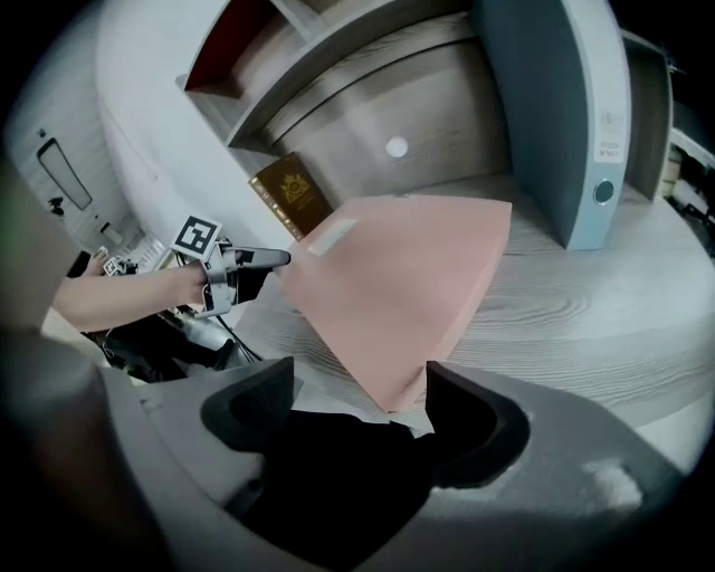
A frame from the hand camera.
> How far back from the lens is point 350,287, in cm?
13.7 centimetres.
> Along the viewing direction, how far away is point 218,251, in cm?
20.6 centimetres.
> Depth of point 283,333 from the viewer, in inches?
11.0 inches.
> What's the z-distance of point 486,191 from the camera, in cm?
25.7 centimetres.
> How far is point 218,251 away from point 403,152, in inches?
16.4 inches.
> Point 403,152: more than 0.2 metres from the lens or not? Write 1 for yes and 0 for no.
1
